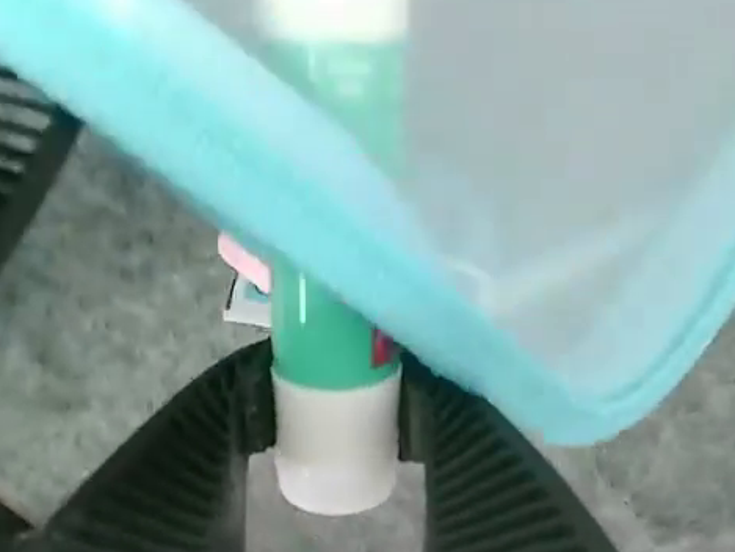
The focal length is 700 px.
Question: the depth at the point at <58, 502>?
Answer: 25.9 centimetres.

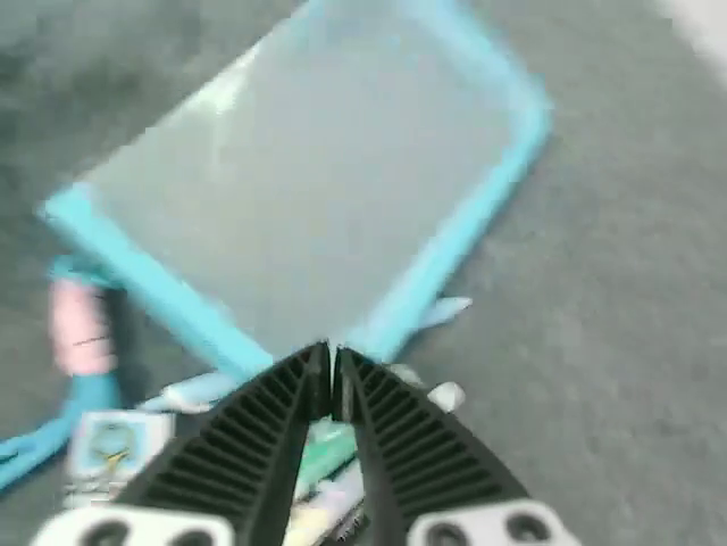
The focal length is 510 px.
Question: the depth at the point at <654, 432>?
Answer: 26.2 centimetres.

